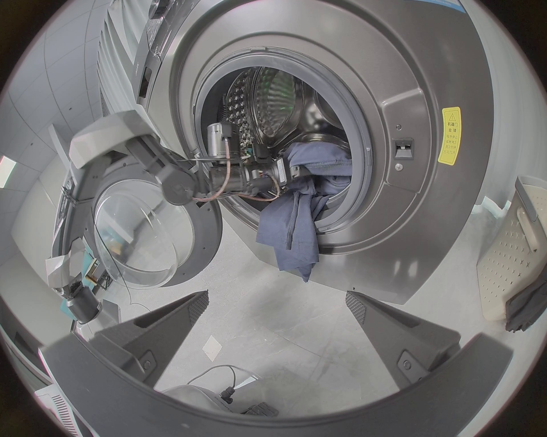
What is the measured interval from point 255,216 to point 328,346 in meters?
0.446

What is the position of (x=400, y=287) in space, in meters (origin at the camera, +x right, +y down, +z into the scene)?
(0.293, 0.162, 0.256)

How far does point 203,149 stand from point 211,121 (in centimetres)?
6.2

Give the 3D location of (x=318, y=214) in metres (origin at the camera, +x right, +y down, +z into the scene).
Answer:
(0.089, -0.006, 0.286)

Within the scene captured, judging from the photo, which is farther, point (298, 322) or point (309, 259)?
point (298, 322)

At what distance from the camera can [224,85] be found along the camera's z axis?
0.183 metres

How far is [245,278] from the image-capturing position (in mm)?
658

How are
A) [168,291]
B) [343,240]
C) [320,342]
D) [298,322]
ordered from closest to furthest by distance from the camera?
[343,240]
[320,342]
[298,322]
[168,291]

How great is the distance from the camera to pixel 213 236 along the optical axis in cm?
41.1

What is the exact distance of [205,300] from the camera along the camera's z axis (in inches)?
3.58

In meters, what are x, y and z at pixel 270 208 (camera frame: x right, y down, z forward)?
(-0.006, -0.019, 0.307)

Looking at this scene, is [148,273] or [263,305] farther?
[263,305]

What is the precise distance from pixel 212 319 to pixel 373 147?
780 mm

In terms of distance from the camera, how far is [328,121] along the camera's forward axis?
0.362 metres

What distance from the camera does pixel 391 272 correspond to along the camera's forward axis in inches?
9.46

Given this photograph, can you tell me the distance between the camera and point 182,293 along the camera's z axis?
723 mm

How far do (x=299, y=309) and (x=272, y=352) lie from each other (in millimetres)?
176

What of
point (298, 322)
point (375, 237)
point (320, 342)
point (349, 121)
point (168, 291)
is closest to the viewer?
point (349, 121)

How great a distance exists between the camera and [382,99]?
9.0 centimetres

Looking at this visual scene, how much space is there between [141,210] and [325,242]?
0.439 meters

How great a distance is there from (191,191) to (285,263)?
0.269 meters

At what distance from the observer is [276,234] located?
0.974 feet

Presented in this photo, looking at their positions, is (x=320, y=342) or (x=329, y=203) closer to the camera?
(x=329, y=203)
